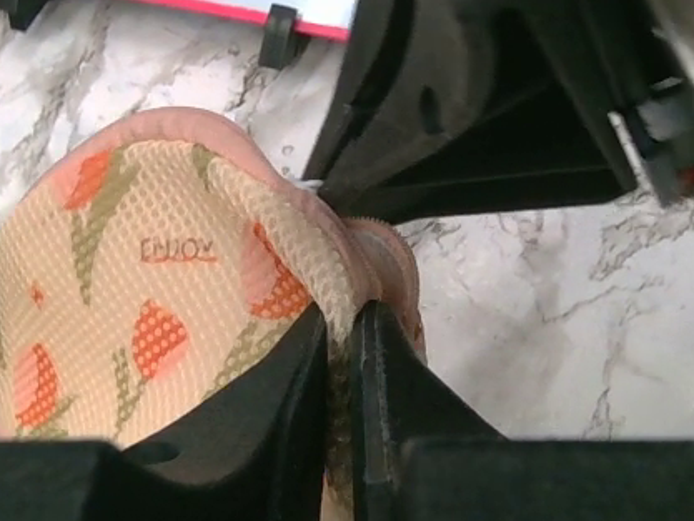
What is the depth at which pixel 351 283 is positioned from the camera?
13.7cm

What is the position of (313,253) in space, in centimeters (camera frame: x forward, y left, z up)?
(14.4, 0.6, 0.1)

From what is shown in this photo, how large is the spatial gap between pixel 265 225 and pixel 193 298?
3.2 cm

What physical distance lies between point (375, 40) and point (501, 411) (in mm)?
218

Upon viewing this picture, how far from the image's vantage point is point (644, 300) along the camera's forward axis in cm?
32.5

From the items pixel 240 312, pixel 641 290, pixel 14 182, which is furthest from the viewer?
pixel 14 182

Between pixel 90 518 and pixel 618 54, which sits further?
pixel 618 54

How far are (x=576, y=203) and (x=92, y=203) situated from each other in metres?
0.122

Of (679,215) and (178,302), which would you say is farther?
(679,215)

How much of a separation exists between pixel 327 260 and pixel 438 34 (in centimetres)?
5.4

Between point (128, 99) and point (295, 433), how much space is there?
34.0 cm

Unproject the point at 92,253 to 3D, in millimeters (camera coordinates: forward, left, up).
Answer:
(191, 66, 2)

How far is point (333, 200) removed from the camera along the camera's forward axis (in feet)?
0.536

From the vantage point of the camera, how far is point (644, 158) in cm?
11.6

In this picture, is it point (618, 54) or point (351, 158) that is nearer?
point (618, 54)

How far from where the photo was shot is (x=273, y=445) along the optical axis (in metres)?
0.080

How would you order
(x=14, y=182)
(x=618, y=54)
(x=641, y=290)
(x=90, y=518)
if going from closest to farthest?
(x=90, y=518)
(x=618, y=54)
(x=641, y=290)
(x=14, y=182)

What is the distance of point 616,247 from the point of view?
1.101 feet

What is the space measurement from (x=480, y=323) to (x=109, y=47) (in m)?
0.252

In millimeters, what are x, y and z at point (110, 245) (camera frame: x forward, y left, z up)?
(188, 60, 4)

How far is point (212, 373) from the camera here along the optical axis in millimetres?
173

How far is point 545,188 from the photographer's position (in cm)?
15.9

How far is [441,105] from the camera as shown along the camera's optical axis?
0.112m
